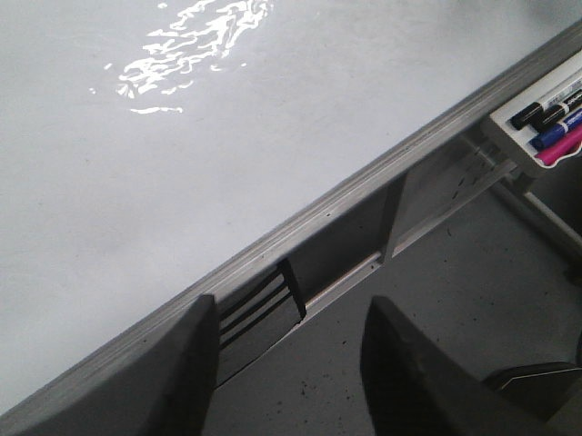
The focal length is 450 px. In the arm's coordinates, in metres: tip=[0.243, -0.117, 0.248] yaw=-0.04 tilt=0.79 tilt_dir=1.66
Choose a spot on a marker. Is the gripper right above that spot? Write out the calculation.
Marker: at (522, 118)
Spot straight below the gripper: (329, 398)
Gap right in the image ≈ 0.210 m
Gap up in the image ≈ 0.259 m
Image right, in the arm's axes = (cos(yaw), sin(yaw)) = (cos(-0.04), sin(-0.04)) = (0.999, -0.040)
Image up, in the arm's axes = (-sin(yaw), cos(yaw)) = (0.040, 0.999)
Move = gap right * image right + gap up * image up = 0.210 * (0.999, -0.040) + 0.259 * (0.040, 0.999) = (0.220, 0.250) m
Goal = tip + move = (0.243, -0.117) + (0.220, 0.250) = (0.463, 0.133) m
Distance to move = sqrt(0.220^2 + 0.250^2) = 0.333 m
Lined up (within 0.02 m)? 0.333 >= 0.02, so no
